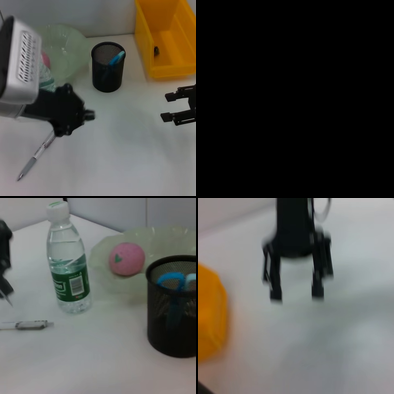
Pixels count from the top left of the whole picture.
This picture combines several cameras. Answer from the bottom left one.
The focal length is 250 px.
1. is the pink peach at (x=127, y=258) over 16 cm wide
No
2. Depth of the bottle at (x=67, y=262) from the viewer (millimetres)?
Roughly 378 mm.
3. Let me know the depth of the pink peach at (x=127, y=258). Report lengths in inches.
The depth is 18.6 in.
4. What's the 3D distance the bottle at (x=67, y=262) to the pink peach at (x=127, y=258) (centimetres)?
~14.7 cm
